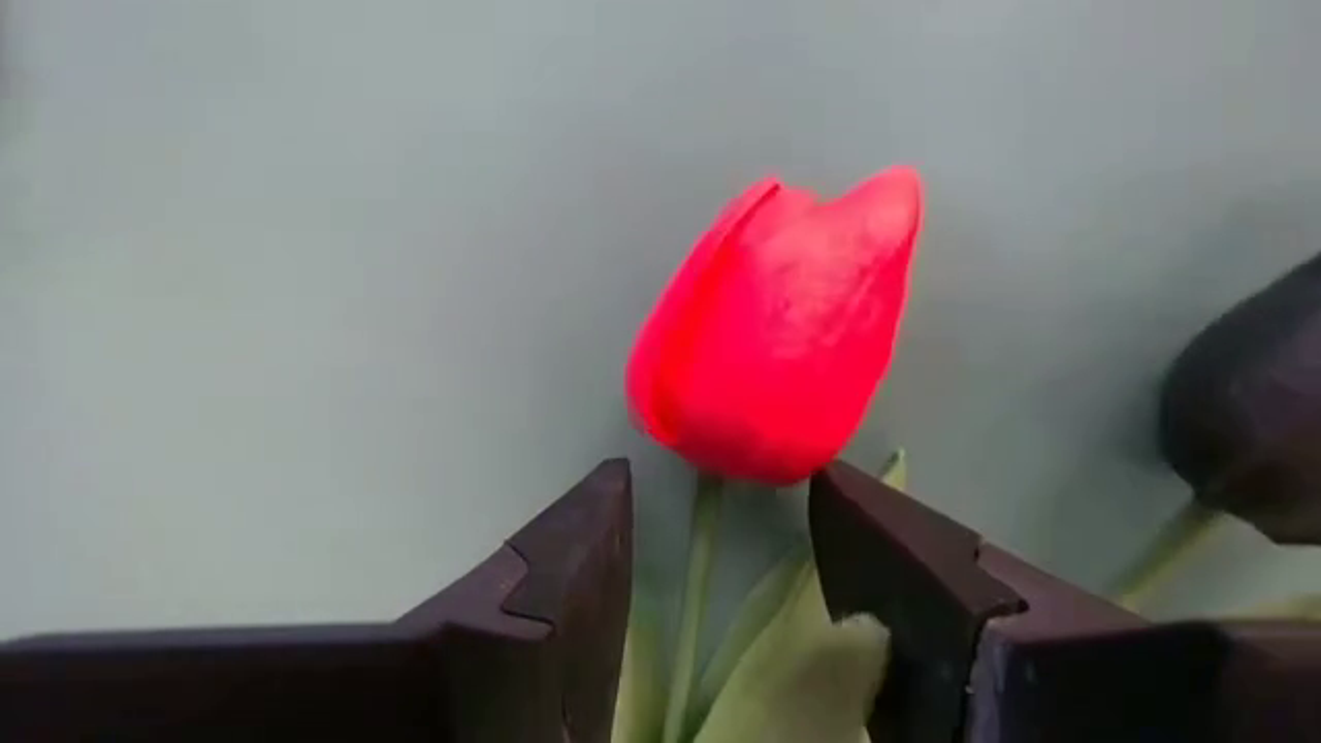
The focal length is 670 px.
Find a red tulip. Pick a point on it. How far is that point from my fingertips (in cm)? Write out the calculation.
Where the fingertips would meet: at (738, 485), depth ≈ 10.9 cm
Red tulip: at (764, 349), depth ≈ 9.5 cm
Forward = object depth - fingertip depth = 9.5 - 10.9 = -1.4 cm
Right of the fingertips ≈ 0.2 cm
Down from the fingertips ≈ -2.2 cm
Straight-line distance = √(forward² + right² + down²) = √((-1.4)² + 0.2² + (-2.2)²) = 2.6 cm
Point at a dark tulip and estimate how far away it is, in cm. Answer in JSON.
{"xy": [1241, 395], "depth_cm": 9.1}
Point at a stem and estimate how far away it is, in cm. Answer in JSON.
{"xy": [694, 626], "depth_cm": 12.5}
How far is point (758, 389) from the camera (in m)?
0.096
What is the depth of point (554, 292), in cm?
11.9
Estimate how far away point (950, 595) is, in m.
0.065
